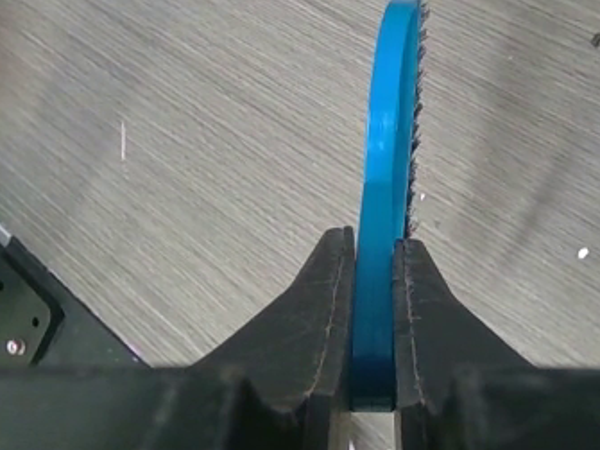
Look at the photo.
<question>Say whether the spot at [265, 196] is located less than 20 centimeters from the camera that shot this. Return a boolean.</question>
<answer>False</answer>
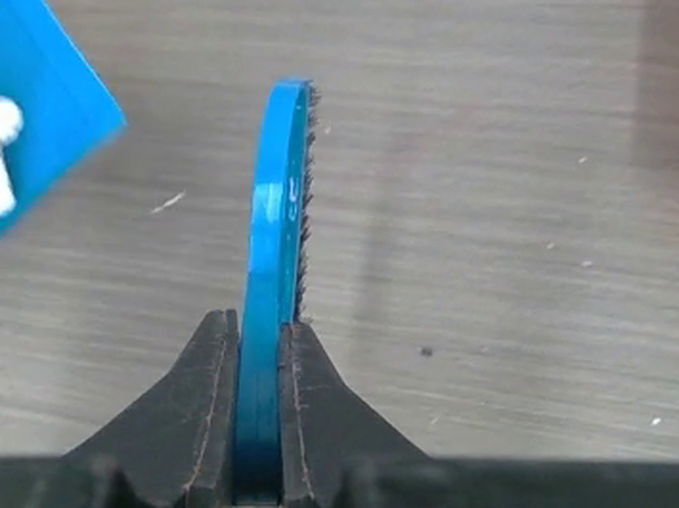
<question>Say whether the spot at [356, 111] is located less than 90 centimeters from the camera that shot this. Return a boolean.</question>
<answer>True</answer>
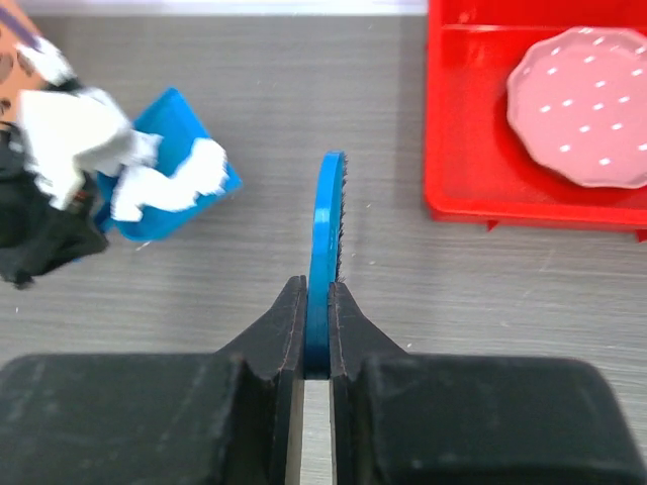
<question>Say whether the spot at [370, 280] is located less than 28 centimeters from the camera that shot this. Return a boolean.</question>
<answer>False</answer>
